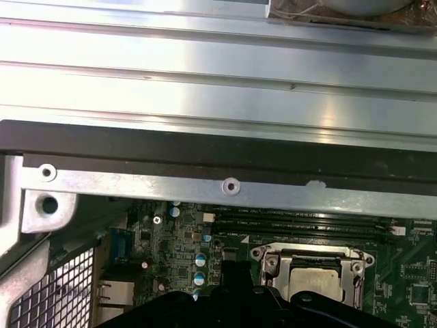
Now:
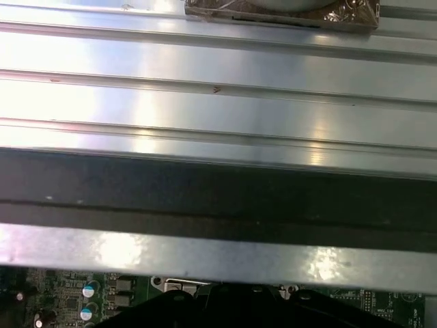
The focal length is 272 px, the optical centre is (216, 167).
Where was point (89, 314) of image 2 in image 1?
[202, 280]
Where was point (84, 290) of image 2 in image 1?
[197, 260]
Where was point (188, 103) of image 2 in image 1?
[268, 99]
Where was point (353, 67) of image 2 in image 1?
[415, 66]
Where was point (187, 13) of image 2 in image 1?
[271, 16]
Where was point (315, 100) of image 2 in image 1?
[380, 96]
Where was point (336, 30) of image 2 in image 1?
[402, 32]
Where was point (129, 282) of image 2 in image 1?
[233, 253]
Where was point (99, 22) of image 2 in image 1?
[188, 24]
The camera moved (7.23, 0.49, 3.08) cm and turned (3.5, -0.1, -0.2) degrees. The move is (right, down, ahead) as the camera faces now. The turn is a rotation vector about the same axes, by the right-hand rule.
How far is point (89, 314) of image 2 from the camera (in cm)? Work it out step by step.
In image 1: (202, 280)
Lens distortion: small
Without the rotation = (202, 280) rotated by (-3.5, 0.1, 0.2) degrees = (202, 300)
Shift in x = 202 - 89 = 113 px
Pixels from centre = 202 - 216 = -14 px
Depth = (focal length * move right - pixels from centre * move ahead) / shift = (272 * 7.23 - (-14) * 3.08) / 113 = (1966.56 - (-43.12)) / 113 = 2009.68 / 113 = 17.8 cm
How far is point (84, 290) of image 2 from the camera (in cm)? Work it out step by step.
In image 1: (197, 260)
Lens distortion: small
Without the rotation = (197, 260) rotated by (-3.5, 0.1, 0.2) degrees = (197, 279)
Shift in x = 197 - 84 = 113 px
Pixels from centre = 197 - 216 = -19 px
Depth = (focal length * move right - pixels from centre * move ahead) / shift = (272 * 7.23 - (-19) * 3.08) / 113 = (1966.56 - (-58.52)) / 113 = 2025.08 / 113 = 17.9 cm
